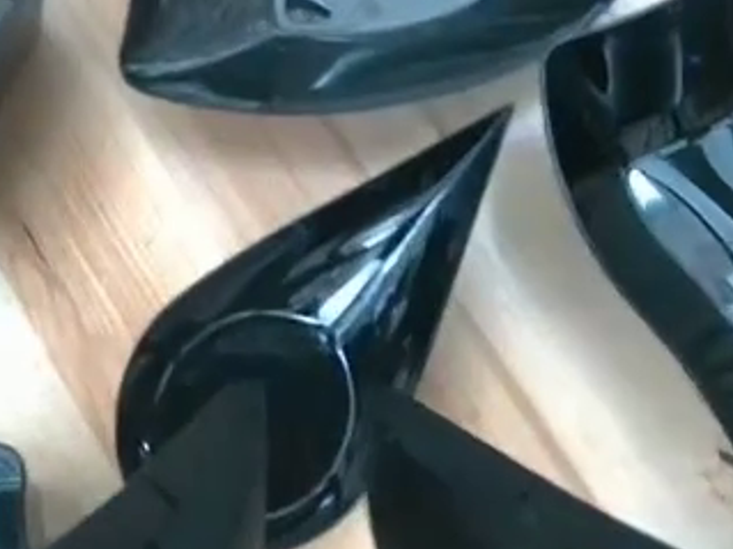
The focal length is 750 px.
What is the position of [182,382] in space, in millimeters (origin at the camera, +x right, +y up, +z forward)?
(-30, -18, 120)

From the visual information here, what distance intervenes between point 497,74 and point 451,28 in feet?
0.058

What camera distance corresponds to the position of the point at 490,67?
0.405 ft

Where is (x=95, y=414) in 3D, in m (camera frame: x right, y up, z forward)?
(-0.056, -0.029, 0.147)

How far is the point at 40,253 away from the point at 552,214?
0.103m

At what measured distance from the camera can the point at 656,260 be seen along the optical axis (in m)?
0.137

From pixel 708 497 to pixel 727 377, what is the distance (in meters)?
0.022

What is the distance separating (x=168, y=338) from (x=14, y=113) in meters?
0.071

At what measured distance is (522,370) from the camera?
0.142m

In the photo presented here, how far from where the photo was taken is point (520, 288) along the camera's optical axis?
0.142 meters

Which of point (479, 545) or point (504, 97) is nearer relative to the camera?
point (479, 545)

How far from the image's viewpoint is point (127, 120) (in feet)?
0.491

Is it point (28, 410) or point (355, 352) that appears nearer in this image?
point (355, 352)

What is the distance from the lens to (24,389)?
0.149 metres

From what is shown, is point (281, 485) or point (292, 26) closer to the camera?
point (281, 485)

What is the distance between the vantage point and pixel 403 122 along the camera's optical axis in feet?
0.477

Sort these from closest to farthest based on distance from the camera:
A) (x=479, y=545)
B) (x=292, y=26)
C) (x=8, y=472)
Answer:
(x=479, y=545) → (x=8, y=472) → (x=292, y=26)

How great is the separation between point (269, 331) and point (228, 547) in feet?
0.184

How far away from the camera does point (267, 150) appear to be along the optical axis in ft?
0.483

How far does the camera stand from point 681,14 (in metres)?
0.126

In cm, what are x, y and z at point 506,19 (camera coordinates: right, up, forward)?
(2.3, 4.3, 13.2)

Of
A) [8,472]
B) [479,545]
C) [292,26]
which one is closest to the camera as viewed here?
[479,545]

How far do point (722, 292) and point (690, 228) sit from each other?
1.2 centimetres
